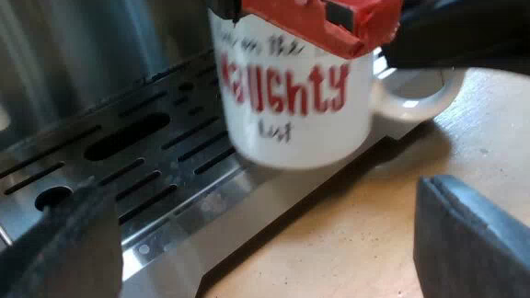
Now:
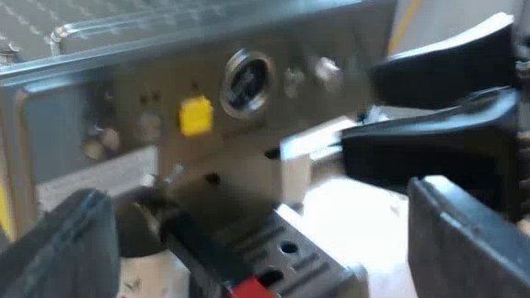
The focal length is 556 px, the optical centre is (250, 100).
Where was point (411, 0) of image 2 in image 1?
out of view
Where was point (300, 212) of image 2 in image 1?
hidden
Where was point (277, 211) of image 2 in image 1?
hidden
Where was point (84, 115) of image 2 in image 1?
out of view
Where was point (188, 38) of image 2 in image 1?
out of view
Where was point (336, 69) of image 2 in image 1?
out of view
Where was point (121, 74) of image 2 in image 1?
out of view
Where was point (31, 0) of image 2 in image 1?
out of view
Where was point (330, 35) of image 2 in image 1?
out of view
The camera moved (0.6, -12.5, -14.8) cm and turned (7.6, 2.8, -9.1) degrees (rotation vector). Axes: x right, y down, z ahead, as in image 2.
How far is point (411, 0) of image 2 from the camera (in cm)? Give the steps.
Match in image 1: out of view, so can't triangulate
Depth ≈ 142.5 cm
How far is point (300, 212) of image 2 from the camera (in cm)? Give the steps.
Match in image 1: hidden, so can't triangulate
Depth ≈ 70.3 cm
